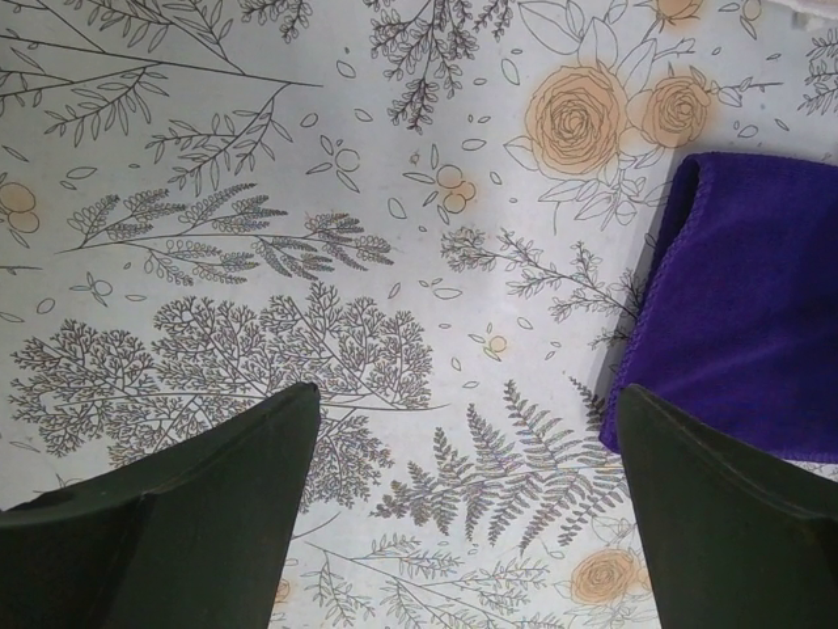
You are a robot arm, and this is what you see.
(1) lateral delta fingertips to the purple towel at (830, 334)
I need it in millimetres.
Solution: right by 170 mm
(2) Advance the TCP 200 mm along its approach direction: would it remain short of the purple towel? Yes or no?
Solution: no
